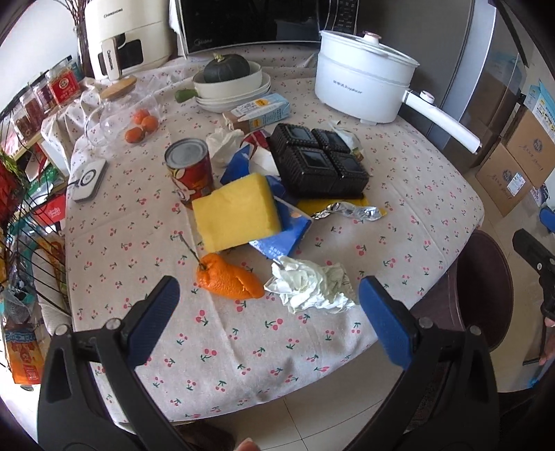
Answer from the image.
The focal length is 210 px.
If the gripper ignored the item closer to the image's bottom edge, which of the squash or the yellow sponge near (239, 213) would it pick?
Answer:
the squash
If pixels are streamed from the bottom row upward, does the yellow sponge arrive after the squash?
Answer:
no
